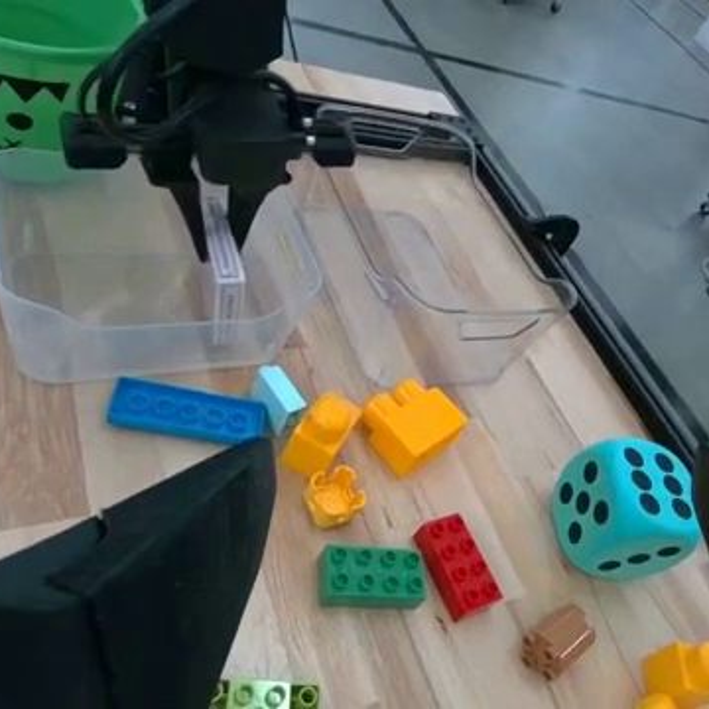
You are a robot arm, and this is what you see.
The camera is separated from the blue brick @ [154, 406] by four hundred sixteen millimetres.
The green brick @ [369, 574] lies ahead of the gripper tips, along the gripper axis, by two hundred twenty-seven millimetres.
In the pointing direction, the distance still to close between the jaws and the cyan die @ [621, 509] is two hundred eighty-four millimetres.
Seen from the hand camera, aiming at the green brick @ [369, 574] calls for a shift down.
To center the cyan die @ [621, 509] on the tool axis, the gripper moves one hundred twenty-five millimetres right and two hundred millimetres down.
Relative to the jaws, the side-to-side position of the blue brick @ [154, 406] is one hundred eighty-eight millimetres left.
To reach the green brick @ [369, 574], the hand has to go left.
